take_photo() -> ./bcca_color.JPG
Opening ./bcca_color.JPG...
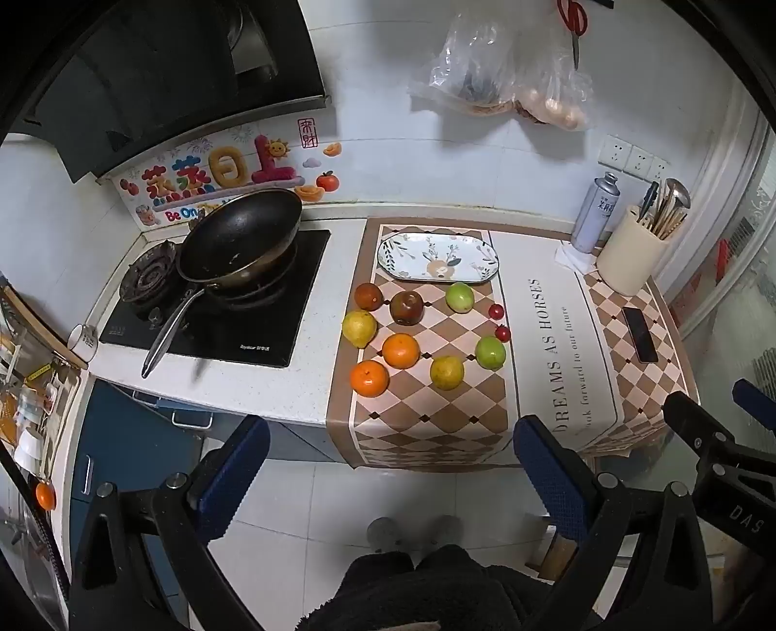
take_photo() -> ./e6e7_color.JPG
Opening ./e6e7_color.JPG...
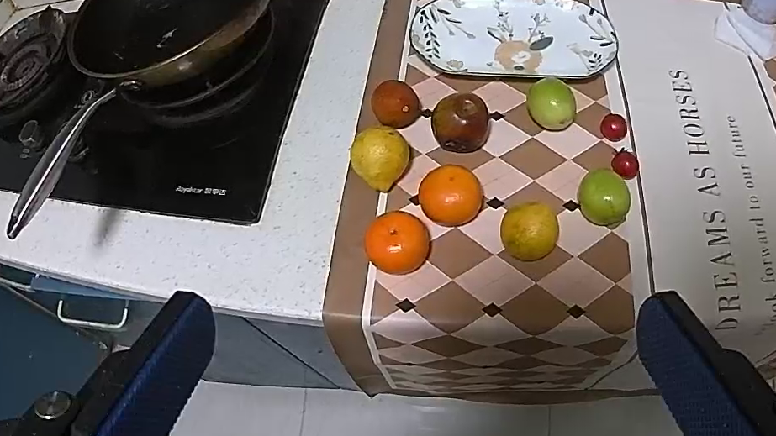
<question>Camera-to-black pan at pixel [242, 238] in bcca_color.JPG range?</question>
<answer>26.0 in</answer>
